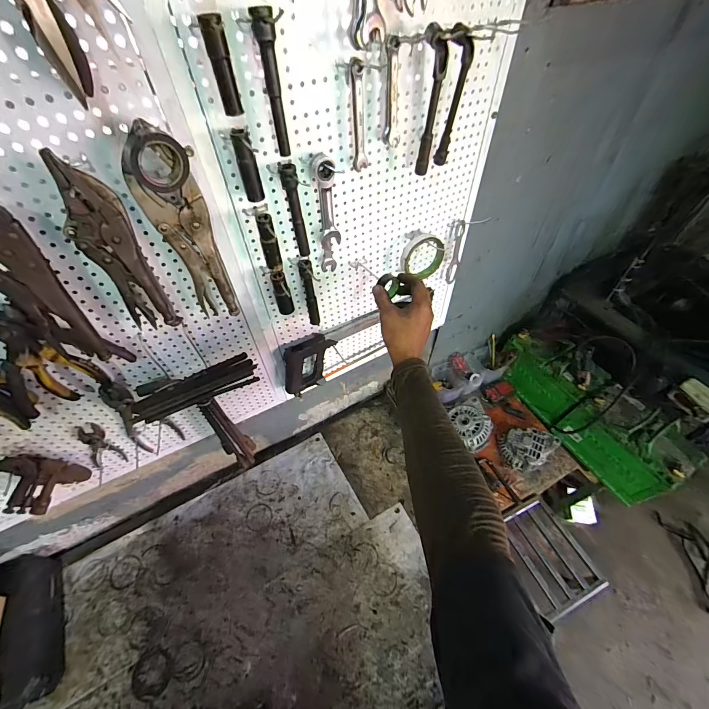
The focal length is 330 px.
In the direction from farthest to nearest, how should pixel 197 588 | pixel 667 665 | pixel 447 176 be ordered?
pixel 667 665 → pixel 197 588 → pixel 447 176

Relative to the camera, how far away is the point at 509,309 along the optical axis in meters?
1.206

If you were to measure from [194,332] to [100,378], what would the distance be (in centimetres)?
14.7

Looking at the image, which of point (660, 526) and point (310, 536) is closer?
point (310, 536)

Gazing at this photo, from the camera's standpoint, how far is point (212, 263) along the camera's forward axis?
1.518 feet

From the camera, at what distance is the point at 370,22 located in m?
0.355

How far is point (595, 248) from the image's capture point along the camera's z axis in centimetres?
124.5

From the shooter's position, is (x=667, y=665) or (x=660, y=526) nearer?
(x=667, y=665)

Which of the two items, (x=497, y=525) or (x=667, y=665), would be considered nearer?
(x=497, y=525)

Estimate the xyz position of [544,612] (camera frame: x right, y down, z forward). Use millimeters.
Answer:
(604, 822, 1064)

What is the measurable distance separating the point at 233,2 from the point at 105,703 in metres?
1.220

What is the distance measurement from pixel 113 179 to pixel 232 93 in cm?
16.8

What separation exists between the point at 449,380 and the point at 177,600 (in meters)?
1.027

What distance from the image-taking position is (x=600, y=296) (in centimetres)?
111.9

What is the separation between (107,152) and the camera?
1.191 feet

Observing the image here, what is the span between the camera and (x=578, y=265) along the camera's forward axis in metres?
1.229

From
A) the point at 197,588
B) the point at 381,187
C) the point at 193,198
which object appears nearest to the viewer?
the point at 193,198

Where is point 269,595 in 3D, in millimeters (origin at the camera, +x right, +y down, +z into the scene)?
(-203, 578, 800)

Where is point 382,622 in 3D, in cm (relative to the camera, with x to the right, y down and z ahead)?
(6.6, 62.1, 77.2)

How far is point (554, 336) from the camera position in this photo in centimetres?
123.4

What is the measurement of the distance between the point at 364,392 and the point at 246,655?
72.0 cm

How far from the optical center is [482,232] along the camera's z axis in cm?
79.9

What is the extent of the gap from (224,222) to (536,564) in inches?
55.22
